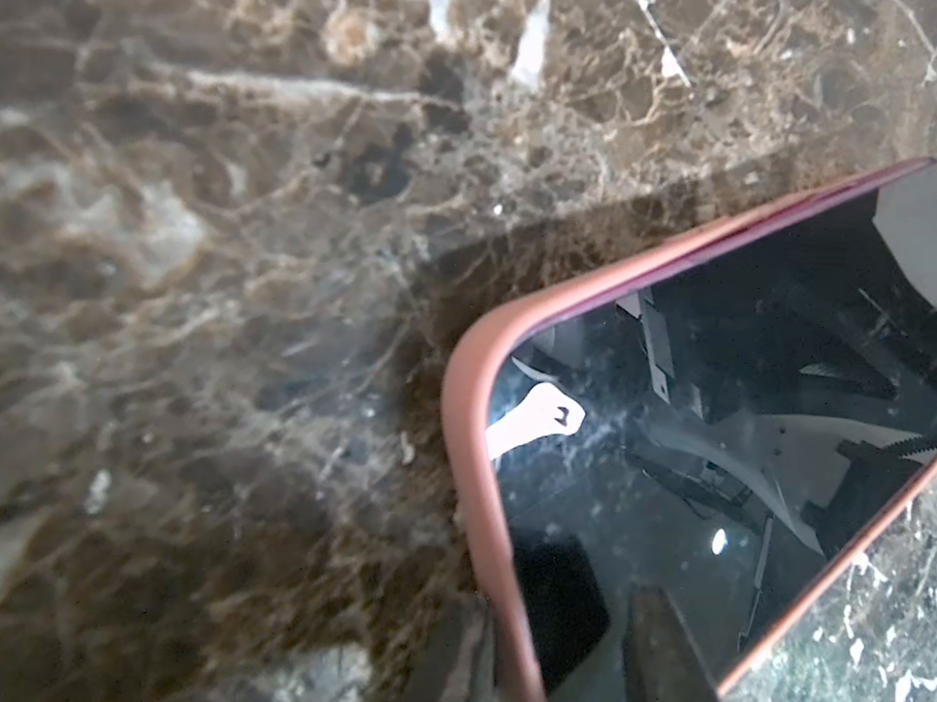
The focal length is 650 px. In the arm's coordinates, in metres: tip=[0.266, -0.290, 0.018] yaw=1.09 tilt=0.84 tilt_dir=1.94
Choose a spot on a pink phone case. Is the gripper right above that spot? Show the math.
Pink phone case: at (476, 384)
Spot straight below the gripper: (552, 639)
Offset right in the image ≈ -0.014 m
Offset up in the image ≈ 0.034 m
Image right, in the arm's axes = (cos(yaw), sin(yaw)) = (cos(1.09), sin(1.09)) = (0.462, 0.887)
Image up, in the arm's axes = (-sin(yaw), cos(yaw)) = (-0.887, 0.462)
Move = offset right * image right + offset up * image up = -0.014 * (0.462, 0.887) + 0.034 * (-0.887, 0.462) = (-0.037, 0.003) m
Target = tip + move = (0.266, -0.290) + (-0.037, 0.003) = (0.229, -0.287) m
Distance to move = sqrt((-0.037)^2 + 0.003^2) = 0.037 m
Lined up (within 0.02 m)? 0.037 >= 0.02, so no
